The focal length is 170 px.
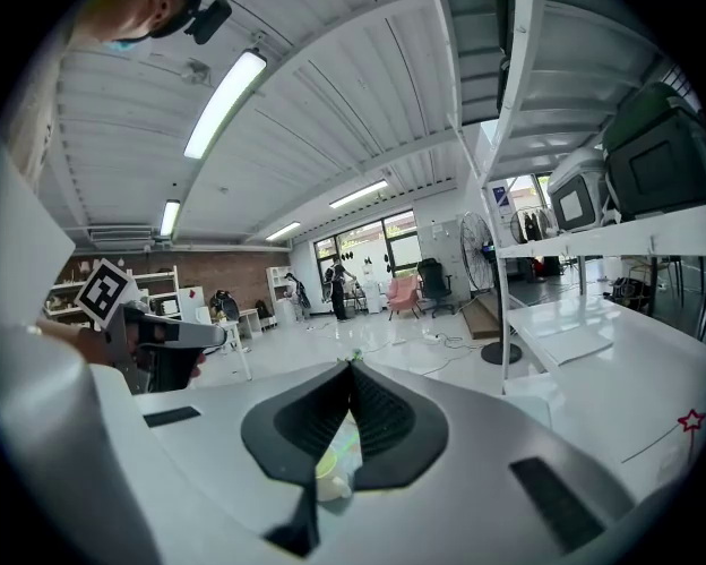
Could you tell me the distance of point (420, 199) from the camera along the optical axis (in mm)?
3798

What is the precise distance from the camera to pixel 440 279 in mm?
3321

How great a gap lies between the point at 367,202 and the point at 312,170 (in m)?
1.979

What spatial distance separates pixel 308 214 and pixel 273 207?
0.985 m

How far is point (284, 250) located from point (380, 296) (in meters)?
3.282

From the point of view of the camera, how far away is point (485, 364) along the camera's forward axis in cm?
131.6

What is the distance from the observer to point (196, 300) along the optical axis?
9.733 feet

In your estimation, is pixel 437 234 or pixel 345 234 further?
pixel 345 234

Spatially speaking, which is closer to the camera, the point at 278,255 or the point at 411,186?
the point at 411,186

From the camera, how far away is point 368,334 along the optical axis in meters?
2.983

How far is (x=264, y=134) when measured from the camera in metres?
1.489

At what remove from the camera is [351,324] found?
3.795 meters

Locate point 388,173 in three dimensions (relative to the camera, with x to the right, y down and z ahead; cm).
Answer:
(69.9, -212.9, 296.7)

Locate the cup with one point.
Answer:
(328, 480)

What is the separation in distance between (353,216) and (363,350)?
11.821 feet

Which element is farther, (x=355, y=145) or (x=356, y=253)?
(x=356, y=253)

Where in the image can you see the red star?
(690, 419)

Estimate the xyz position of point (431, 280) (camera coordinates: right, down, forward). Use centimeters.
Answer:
(162.6, -4.2, 334.8)

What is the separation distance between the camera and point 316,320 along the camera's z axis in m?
4.685
